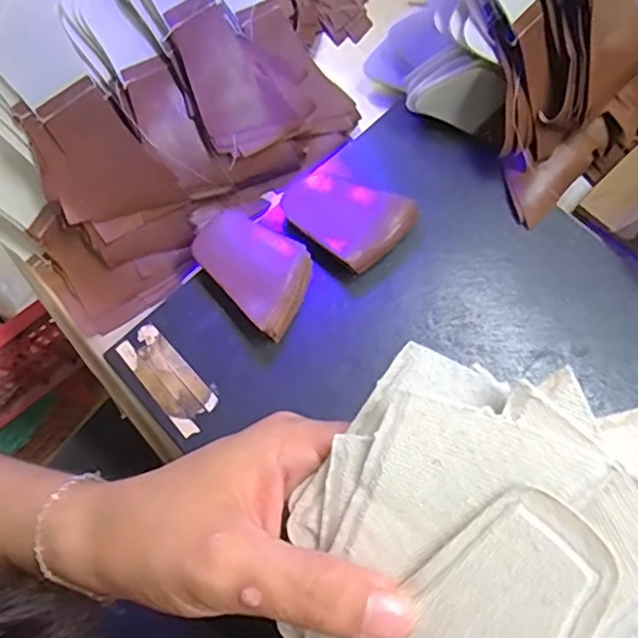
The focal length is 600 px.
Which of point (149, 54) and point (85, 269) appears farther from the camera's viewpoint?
point (85, 269)

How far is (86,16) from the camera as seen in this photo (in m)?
0.384

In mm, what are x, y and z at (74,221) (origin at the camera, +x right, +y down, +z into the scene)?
(-170, -68, 416)

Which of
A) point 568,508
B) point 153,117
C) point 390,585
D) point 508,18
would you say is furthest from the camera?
point 153,117

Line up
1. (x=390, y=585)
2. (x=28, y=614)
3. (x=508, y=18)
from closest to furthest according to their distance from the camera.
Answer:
(x=390, y=585) → (x=28, y=614) → (x=508, y=18)

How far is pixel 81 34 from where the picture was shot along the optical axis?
1.242 feet

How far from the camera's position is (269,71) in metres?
0.427

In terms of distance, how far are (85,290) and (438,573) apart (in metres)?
0.359

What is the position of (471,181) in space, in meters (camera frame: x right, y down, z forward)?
(0.111, -0.100, 0.435)

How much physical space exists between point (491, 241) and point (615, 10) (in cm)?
15.7

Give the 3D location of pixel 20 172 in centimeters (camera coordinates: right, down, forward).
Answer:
(-20.9, -10.3, 41.9)

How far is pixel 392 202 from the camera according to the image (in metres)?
0.431

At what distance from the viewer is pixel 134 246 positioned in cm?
43.8

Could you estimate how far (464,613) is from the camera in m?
0.162

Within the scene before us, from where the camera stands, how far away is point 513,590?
155 millimetres

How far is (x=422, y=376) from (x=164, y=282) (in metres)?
0.313

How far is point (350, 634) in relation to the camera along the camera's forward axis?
164mm

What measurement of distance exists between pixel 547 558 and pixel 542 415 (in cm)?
3.6

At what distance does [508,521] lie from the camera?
0.506ft

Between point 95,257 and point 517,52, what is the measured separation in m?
0.319

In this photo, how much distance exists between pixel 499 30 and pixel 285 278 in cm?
20.7

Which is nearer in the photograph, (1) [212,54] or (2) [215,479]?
(2) [215,479]

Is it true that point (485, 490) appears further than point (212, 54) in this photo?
No
